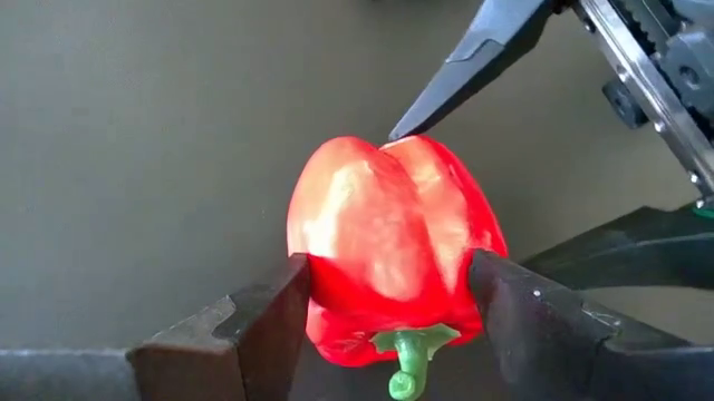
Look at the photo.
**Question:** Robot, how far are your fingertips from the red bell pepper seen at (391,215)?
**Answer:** About 1.9 cm

